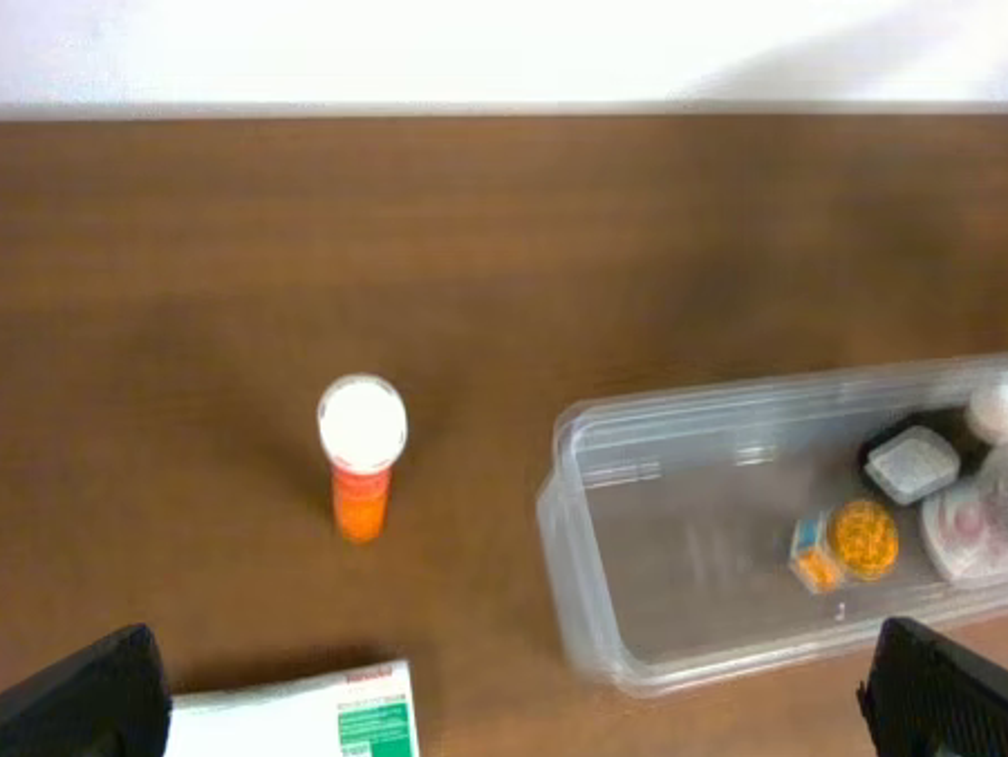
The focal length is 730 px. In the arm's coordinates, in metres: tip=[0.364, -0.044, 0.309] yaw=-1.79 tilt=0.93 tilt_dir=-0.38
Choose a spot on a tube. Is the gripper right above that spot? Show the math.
Tube: at (361, 449)
Where the gripper would land: (401, 730)
Offset right in the image ~ -0.029 m
Offset up in the image ~ 0.099 m
Image right, in the arm's axes = (cos(yaw), sin(yaw)) = (cos(-1.79), sin(-1.79)) = (-0.217, -0.976)
Image up, in the arm's axes = (-sin(yaw), cos(yaw)) = (0.976, -0.217)
Move = offset right * image right + offset up * image up = -0.029 * (-0.217, -0.976) + 0.099 * (0.976, -0.217) = (0.103, 0.007) m
Target = tip + move = (0.364, -0.044) + (0.103, 0.007) = (0.467, -0.037) m
Distance to move = sqrt(0.103**2 + 0.007**2) = 0.103 m
Lined up (within 0.02 m)? 0.103 >= 0.02, so no
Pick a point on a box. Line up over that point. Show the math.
Box: at (290, 729)
Where the gripper would land: (401, 730)
Offset right in the image ~ -0.051 m
Offset up in the image ~ 0.000 m
Image right, in the arm's axes = (cos(yaw), sin(yaw)) = (cos(-1.79), sin(-1.79)) = (-0.217, -0.976)
Image up, in the arm's axes = (-sin(yaw), cos(yaw)) = (0.976, -0.217)
Move = offset right * image right + offset up * image up = -0.051 * (-0.217, -0.976) + 0.000 * (0.976, -0.217) = (0.011, 0.050) m
Target = tip + move = (0.364, -0.044) + (0.011, 0.050) = (0.375, 0.006) m
Distance to move = sqrt(0.011**2 + 0.050**2) = 0.051 m
Lined up to begin with (within 0.02 m)? 0.051 >= 0.02, so no
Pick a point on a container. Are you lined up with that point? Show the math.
Container: at (702, 605)
Where the gripper would land: (401, 730)
Offset right in the image ~ 0.173 m
Offset up in the image ~ 0.070 m
Image right, in the arm's axes = (cos(yaw), sin(yaw)) = (cos(-1.79), sin(-1.79)) = (-0.217, -0.976)
Image up, in the arm's axes = (-sin(yaw), cos(yaw)) = (0.976, -0.217)
Move = offset right * image right + offset up * image up = 0.173 * (-0.217, -0.976) + 0.070 * (0.976, -0.217) = (0.031, -0.184) m
Target = tip + move = (0.364, -0.044) + (0.031, -0.184) = (0.395, -0.228) m
Distance to move = sqrt(0.031**2 + (-0.184)**2) = 0.187 m
Lined up (within 0.02 m)? 0.187 >= 0.02, so no
